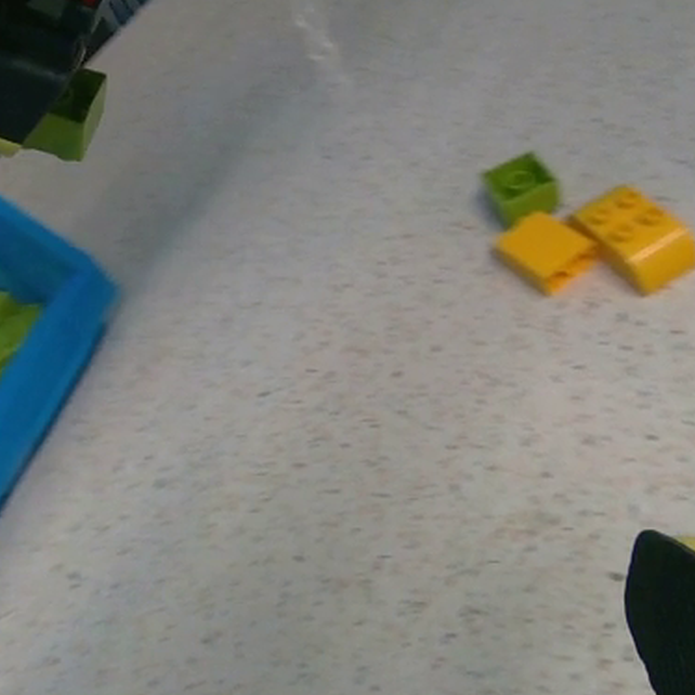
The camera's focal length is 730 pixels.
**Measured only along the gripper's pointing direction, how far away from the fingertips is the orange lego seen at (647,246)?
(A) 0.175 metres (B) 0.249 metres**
(B) 0.249 metres

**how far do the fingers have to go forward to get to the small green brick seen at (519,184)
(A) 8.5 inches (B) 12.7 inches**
(B) 12.7 inches

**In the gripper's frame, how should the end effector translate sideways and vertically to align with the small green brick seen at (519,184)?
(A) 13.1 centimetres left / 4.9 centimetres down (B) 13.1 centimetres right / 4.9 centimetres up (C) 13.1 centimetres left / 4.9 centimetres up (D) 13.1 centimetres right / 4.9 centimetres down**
(D) 13.1 centimetres right / 4.9 centimetres down

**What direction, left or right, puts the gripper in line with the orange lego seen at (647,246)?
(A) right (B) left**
(A) right

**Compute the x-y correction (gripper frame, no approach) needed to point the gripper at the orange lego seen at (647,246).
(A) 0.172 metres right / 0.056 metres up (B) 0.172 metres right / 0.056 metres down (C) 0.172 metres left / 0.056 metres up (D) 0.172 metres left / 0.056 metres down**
(B) 0.172 metres right / 0.056 metres down

